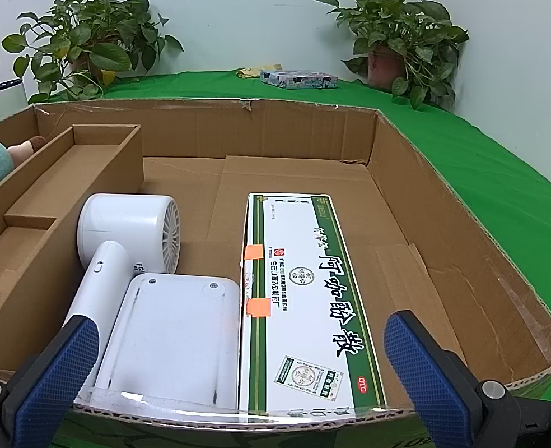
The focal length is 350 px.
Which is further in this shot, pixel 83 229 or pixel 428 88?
pixel 428 88

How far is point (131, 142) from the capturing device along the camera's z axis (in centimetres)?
29.1

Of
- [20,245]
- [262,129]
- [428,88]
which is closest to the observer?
[20,245]

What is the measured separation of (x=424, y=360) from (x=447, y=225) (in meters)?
0.165

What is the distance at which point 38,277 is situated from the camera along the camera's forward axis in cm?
14.6

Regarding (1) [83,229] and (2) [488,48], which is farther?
(2) [488,48]

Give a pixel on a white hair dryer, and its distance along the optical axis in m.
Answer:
[122,241], 0.190 m

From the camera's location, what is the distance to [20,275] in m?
0.132

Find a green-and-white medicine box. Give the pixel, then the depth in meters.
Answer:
(307,304), 0.167 meters

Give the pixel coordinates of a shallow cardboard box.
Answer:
[463, 231]

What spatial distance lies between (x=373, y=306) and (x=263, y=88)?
757mm

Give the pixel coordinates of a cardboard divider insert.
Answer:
[26,252]

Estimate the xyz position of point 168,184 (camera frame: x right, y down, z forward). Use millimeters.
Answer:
(-111, -41, 345)

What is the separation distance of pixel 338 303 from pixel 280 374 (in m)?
0.051

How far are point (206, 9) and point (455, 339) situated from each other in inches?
45.89

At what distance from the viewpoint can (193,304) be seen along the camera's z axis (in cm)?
17.9

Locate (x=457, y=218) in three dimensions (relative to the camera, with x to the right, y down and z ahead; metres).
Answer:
(0.124, -0.003, 0.209)

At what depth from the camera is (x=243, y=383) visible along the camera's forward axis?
0.430 ft

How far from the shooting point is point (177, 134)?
1.270ft

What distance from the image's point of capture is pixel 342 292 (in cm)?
17.5

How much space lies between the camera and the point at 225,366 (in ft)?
0.489
